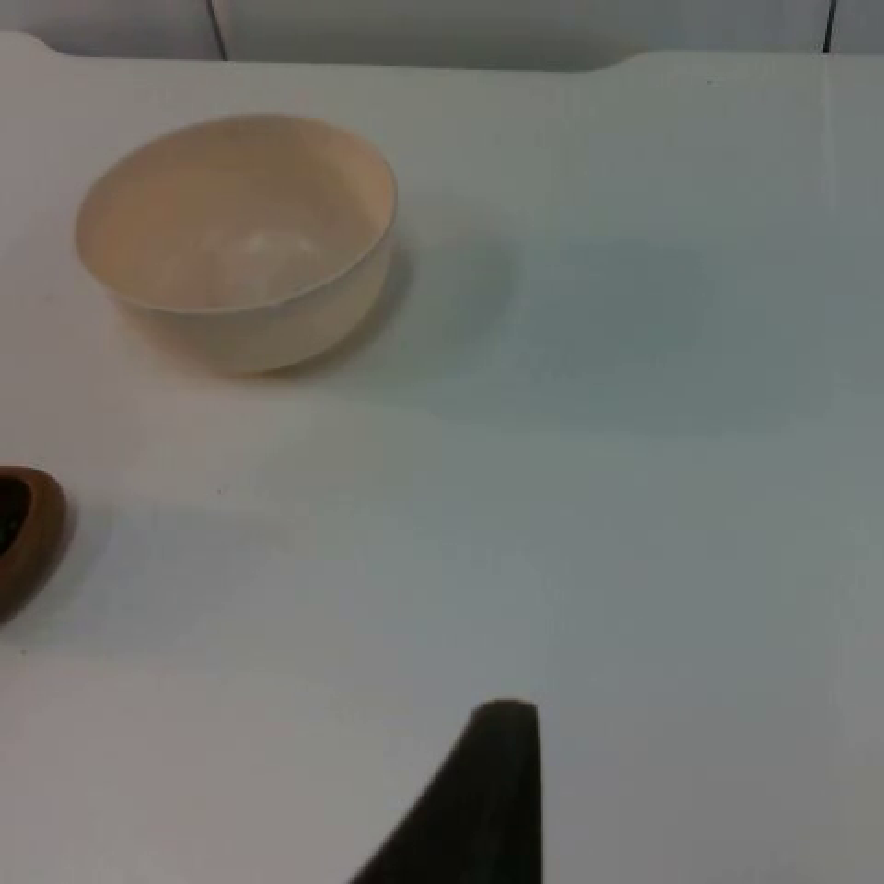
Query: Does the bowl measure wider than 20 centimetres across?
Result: no
